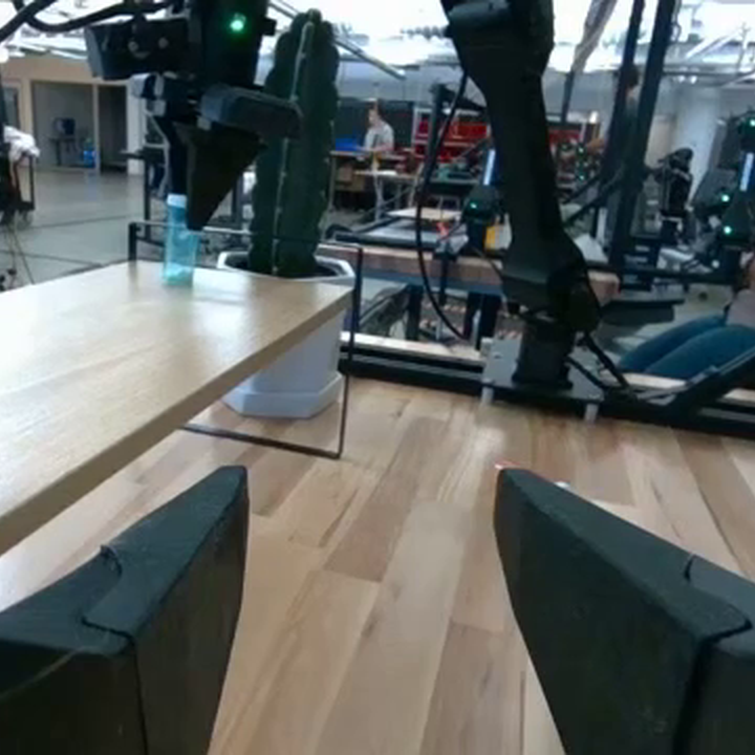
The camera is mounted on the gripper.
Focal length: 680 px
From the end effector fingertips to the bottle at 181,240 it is 41.5cm.
